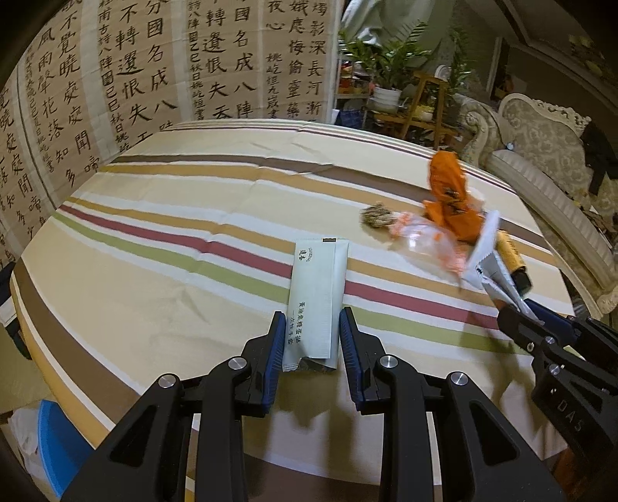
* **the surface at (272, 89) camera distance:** 29.1 in
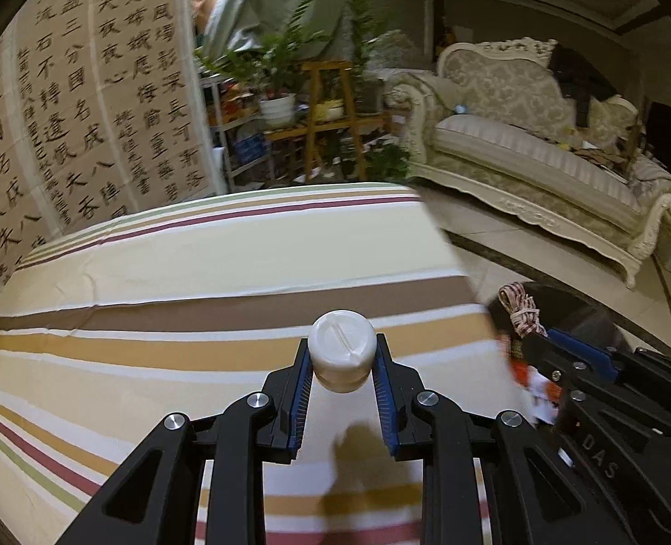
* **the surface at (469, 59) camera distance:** 53.4 in
